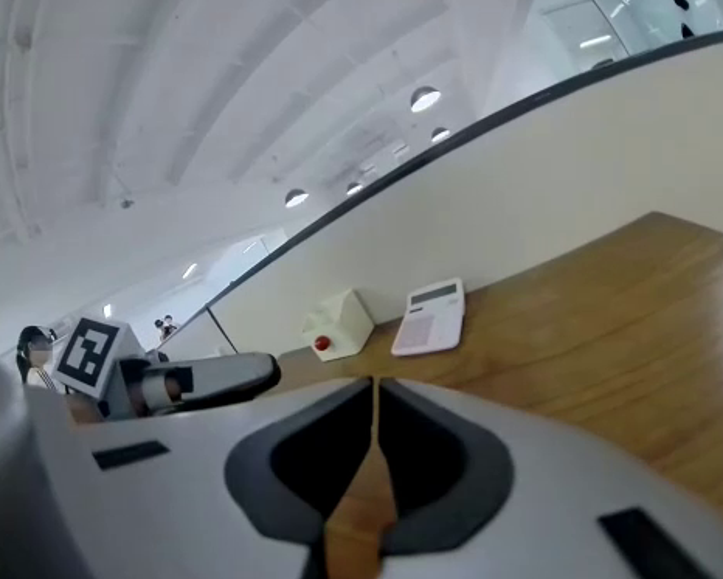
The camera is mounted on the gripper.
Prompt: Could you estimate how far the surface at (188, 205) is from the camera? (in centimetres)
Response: 360

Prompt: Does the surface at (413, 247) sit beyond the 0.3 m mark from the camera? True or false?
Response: true

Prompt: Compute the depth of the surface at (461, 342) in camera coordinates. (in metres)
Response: 0.32

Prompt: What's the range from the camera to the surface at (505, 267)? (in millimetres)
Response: 378

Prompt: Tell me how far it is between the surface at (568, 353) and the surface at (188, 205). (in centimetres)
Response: 504

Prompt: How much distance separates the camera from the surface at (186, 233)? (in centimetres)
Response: 369

